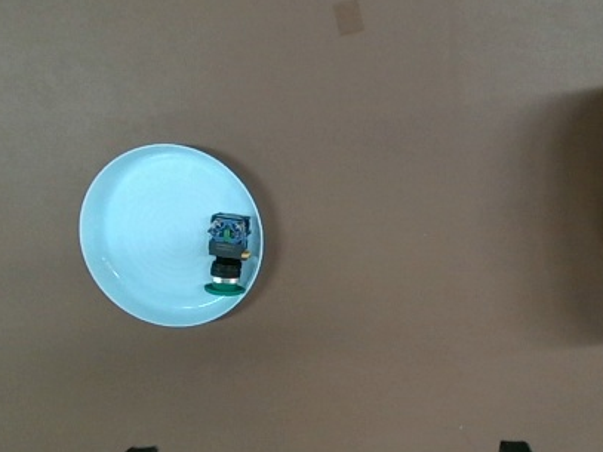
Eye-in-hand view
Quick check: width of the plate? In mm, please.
~186 mm
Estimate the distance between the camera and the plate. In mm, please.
~581 mm
